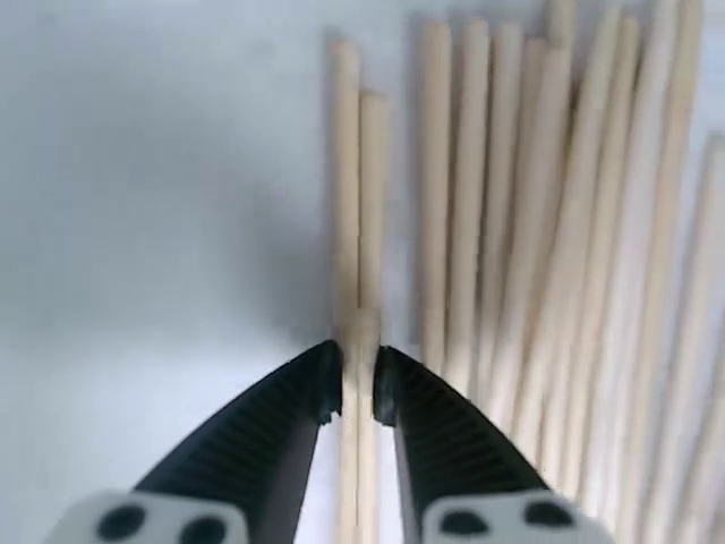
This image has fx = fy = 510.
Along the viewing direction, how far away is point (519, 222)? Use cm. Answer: Approximately 12.3cm.
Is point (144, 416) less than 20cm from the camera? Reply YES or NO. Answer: YES.
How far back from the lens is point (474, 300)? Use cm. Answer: Approximately 12.9cm.
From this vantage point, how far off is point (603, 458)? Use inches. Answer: Approximately 5.6in.
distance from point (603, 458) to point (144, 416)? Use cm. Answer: Approximately 12.4cm.
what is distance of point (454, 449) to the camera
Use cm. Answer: Approximately 9.2cm.
